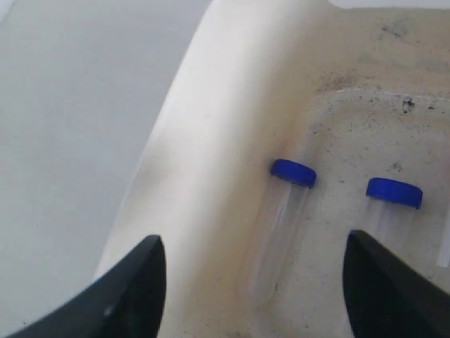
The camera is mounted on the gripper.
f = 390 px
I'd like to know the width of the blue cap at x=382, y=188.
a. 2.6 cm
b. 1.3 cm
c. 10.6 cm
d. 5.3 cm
b. 1.3 cm
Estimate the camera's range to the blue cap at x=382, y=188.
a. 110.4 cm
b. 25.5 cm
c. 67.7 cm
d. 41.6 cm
b. 25.5 cm
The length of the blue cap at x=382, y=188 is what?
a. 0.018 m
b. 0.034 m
b. 0.034 m
